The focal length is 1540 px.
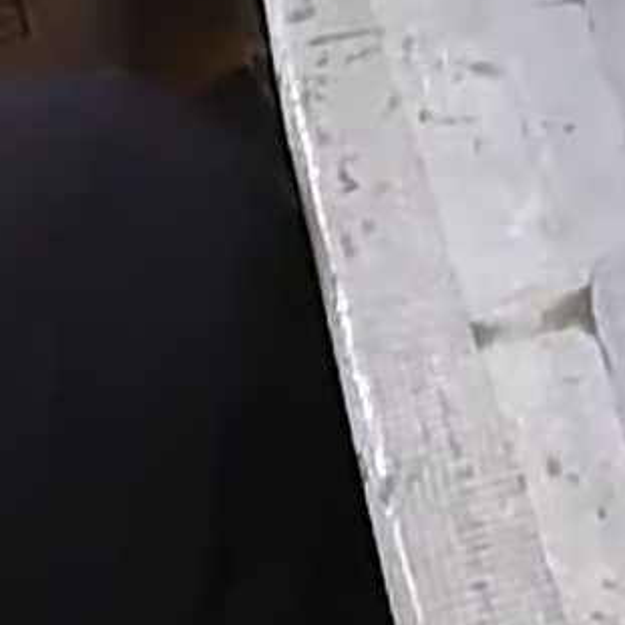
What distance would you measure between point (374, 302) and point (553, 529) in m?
0.059

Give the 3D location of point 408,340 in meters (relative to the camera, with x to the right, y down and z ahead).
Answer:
(0.019, 0.005, 0.304)

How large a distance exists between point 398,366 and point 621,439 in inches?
1.77

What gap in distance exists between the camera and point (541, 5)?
0.345 m

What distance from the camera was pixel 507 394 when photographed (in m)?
0.297

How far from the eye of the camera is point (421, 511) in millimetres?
286

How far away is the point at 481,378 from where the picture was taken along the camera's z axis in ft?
0.984

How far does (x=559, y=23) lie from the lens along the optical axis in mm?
344

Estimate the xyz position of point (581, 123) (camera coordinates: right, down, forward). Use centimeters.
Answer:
(5.8, -4.1, 33.0)

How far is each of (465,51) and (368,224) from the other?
0.161 feet

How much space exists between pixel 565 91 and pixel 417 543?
0.359 ft

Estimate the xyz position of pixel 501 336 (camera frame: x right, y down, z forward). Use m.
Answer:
(0.037, 0.005, 0.303)

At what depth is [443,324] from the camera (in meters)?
0.305

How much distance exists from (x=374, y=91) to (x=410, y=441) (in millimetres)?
84

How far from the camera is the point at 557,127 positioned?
1.078 ft

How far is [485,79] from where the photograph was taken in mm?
335

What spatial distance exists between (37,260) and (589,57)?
0.129m

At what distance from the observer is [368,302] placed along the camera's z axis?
30.9 cm
